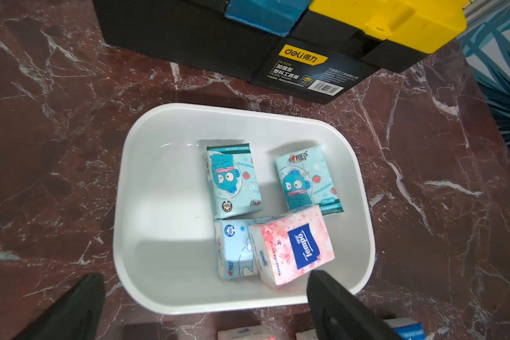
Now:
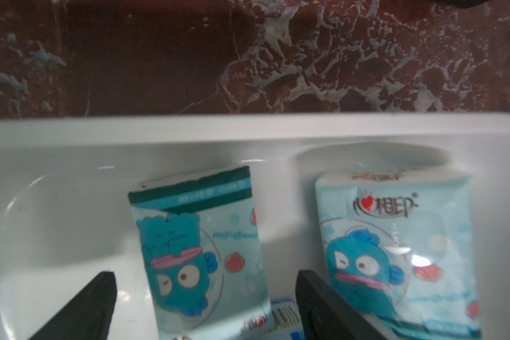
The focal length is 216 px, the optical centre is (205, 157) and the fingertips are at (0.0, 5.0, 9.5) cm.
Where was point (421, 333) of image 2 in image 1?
[321, 207]
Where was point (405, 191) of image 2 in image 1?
[303, 151]
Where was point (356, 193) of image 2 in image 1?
[289, 155]
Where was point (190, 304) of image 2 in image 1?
[230, 188]
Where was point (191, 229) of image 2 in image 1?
[230, 159]
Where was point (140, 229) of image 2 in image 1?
[211, 158]
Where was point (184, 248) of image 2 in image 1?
[227, 166]
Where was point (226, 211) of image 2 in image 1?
[242, 156]
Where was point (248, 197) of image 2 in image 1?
[249, 152]
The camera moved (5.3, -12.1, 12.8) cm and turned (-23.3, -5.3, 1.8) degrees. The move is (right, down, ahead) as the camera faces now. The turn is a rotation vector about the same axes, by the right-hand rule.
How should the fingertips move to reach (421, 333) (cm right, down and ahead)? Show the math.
In image 1: (321, 207)
Lens distortion: small
With the camera's turn undone = (321, 207) rotated by (23.3, 5.3, -1.8) degrees = (348, 114)
Disparity in y = 114 - 333 = -219 px
Pixels from centre = 114 - 157 = -43 px
Depth = (focal length · move down - pixels from centre · move ahead) / disparity = (216 · (-12.1) - (-43) · 12.8) / (-219) = (-2613.6 - (-550.4)) / (-219) = -2063.2 / (-219) = 9.4 cm
Right of the camera ≈ 9.5 cm
Down from the camera ≈ 7.2 cm
From the fingertips = (right, down, depth) - fingertips = (9.5, 7.2, 9.4) - (0.0, 5.0, 9.5) = (9.5, 2.2, -0.1) cm
Between the fingers? no
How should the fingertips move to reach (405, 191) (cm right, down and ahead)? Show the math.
In image 1: (303, 151)
Lens distortion: small
With the camera's turn undone = (303, 151) rotated by (23.3, 5.3, -1.8) degrees = (339, 50)
Disparity in y = 50 - 191 = -141 px
Pixels from centre = 50 - 157 = -107 px
Depth = (focal length · move down - pixels from centre · move ahead) / disparity = (216 · (-12.1) - (-107) · 12.8) / (-141) = (-2613.6 - (-1369.6)) / (-141) = -1244 / (-141) = 8.8 cm
Right of the camera = (x - centre x) · depth / focal length = (405 - 205) · 8.8 / 216 = 8.1 cm
Down from the camera = (y - centre y) · depth / focal length = (191 - 157) · 8.8 / 216 = 1.4 cm
From the fingertips = (right, down, depth) - fingertips = (8.1, 1.4, 8.8) - (0.0, 5.0, 9.5) = (8.1, -3.6, -0.7) cm
Between the fingers? no
